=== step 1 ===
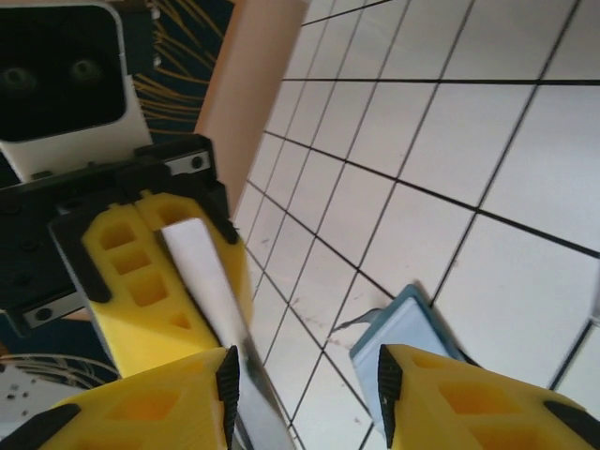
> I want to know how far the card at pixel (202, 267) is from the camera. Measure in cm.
10.6 centimetres.
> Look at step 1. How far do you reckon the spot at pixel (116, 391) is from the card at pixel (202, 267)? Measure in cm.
4.3 centimetres.
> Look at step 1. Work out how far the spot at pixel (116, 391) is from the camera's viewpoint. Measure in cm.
6.9 centimetres.
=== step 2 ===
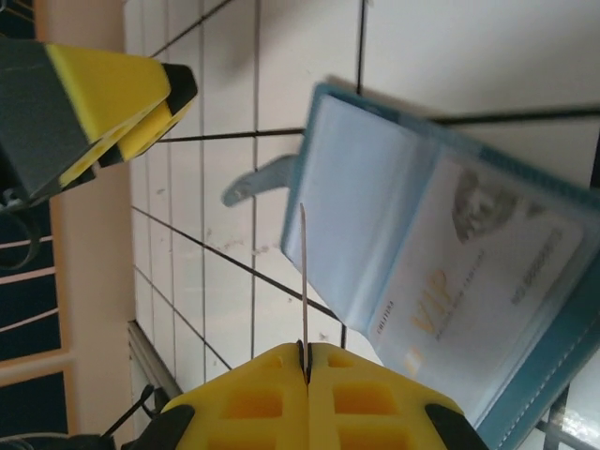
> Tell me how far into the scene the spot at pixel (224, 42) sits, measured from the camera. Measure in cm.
28.6 centimetres.
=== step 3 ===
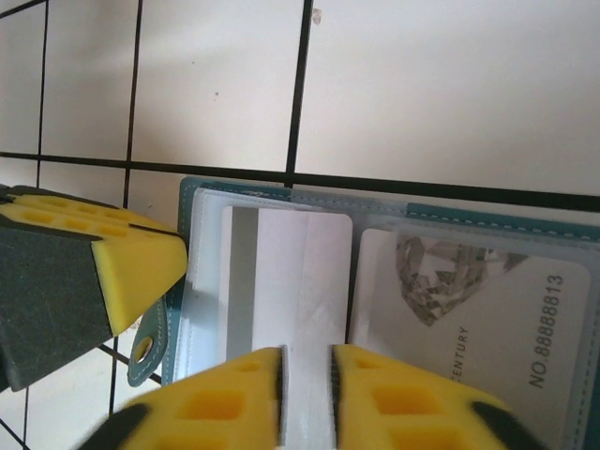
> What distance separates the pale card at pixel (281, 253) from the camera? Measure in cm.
12.4 centimetres.
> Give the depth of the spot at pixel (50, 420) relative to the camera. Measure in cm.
23.6 centimetres.
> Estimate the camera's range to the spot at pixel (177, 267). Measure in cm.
14.9 centimetres.
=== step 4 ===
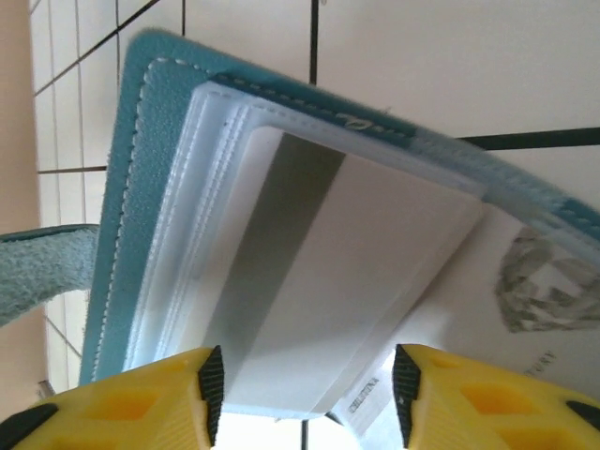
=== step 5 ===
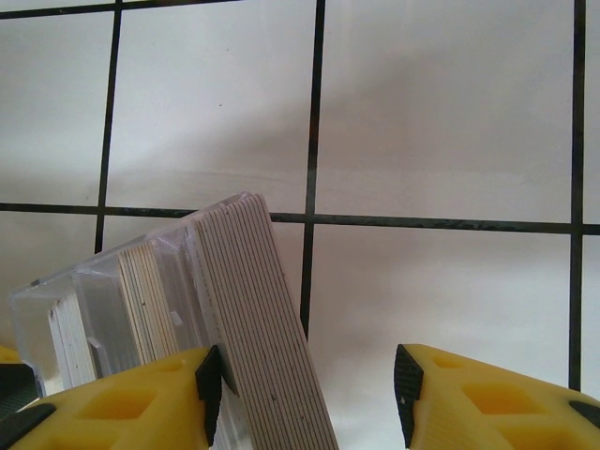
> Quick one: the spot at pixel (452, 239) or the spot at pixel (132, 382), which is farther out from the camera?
The spot at pixel (452, 239).
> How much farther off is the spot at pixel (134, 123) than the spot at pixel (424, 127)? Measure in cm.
2.5 centimetres.
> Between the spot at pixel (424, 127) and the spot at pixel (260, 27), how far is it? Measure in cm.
8.5 centimetres.
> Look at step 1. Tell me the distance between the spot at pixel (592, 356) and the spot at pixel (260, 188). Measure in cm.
53.7 centimetres.
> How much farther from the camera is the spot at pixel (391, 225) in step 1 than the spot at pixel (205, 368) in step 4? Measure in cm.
28.1 centimetres.
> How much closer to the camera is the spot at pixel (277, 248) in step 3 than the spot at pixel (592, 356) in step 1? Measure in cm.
7.9 centimetres.
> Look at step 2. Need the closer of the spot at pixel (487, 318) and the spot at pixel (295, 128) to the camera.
The spot at pixel (487, 318).
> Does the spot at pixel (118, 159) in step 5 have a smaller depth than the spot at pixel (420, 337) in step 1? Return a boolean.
True
